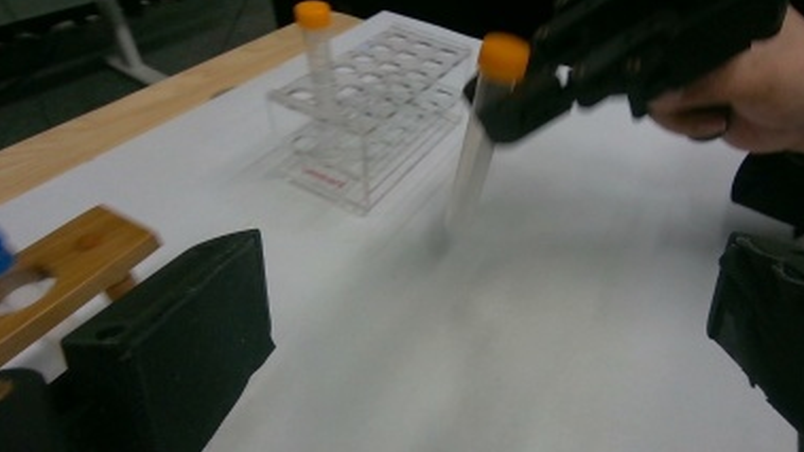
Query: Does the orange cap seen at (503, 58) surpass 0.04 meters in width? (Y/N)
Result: N
